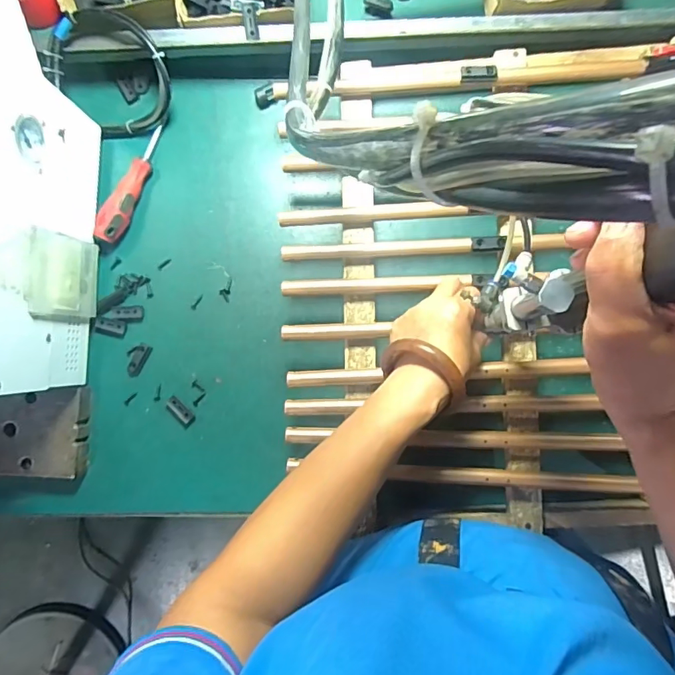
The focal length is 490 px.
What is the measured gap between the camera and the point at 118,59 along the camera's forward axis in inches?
21.67

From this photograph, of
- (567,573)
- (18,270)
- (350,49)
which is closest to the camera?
(567,573)

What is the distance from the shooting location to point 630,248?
0.212 metres

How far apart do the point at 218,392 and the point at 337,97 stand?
35.5cm

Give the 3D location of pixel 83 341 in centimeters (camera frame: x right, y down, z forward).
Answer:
(-28.6, 0.4, 54.7)

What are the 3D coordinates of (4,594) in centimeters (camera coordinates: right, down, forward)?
(-104.7, 80.7, 152.6)

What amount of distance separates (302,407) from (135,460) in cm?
23.2

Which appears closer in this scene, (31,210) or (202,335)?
(31,210)

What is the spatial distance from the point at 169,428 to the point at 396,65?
48.2 centimetres

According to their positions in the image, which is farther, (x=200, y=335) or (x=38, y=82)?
(x=200, y=335)

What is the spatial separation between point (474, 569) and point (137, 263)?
47.7cm

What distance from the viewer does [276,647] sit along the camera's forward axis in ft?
0.902

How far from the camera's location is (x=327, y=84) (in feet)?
1.141

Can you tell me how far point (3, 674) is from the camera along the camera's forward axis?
57.09 inches

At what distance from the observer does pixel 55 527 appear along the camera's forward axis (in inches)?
56.76

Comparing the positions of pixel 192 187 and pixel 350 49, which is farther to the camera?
pixel 192 187

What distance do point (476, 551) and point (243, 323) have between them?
33.9 centimetres

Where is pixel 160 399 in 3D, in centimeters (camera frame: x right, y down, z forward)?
(-20.7, 7.3, 56.8)

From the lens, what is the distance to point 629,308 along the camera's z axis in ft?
0.714

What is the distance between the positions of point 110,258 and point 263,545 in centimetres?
39.5

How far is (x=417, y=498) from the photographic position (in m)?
0.545

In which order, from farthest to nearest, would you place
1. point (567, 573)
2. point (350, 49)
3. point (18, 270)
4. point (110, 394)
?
point (110, 394), point (350, 49), point (18, 270), point (567, 573)

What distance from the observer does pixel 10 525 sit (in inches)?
55.16
